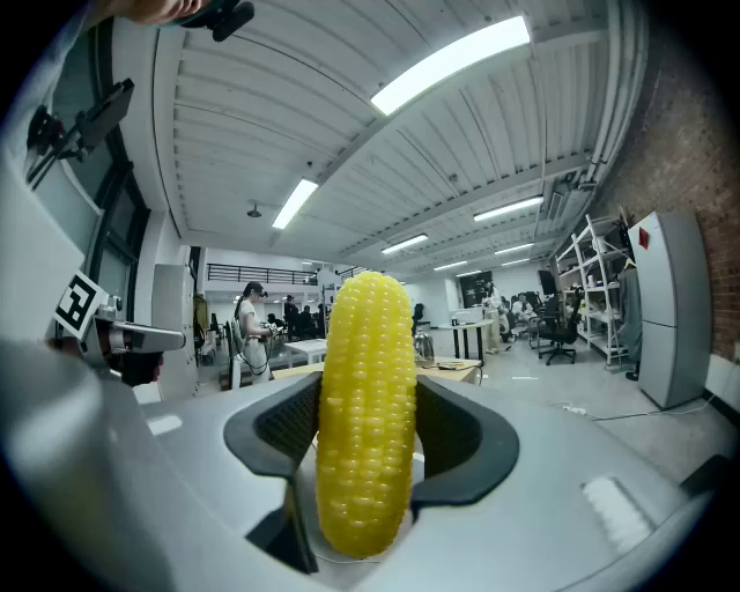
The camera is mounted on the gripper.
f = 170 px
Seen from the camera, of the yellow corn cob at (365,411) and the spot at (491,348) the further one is the spot at (491,348).
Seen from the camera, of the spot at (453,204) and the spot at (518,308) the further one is the spot at (518,308).
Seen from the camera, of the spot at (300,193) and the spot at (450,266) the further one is the spot at (450,266).
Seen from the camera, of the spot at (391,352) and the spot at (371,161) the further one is the spot at (371,161).
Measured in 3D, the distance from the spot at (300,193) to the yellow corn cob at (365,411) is 2.1 m.
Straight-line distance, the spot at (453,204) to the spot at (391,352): 3.2 m.
